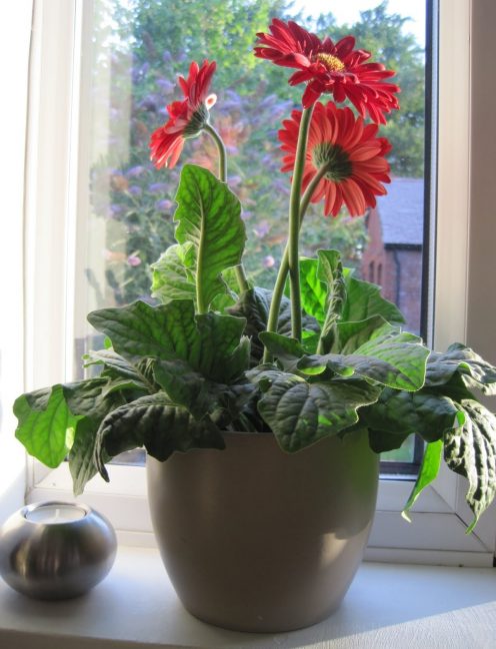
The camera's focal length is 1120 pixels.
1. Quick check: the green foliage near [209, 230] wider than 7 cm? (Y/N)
N.
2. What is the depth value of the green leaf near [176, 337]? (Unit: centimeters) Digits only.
77.6
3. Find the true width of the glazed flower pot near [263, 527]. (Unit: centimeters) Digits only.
15.5
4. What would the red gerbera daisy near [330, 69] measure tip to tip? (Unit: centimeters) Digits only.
11.3
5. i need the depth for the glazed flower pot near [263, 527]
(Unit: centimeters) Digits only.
79.0
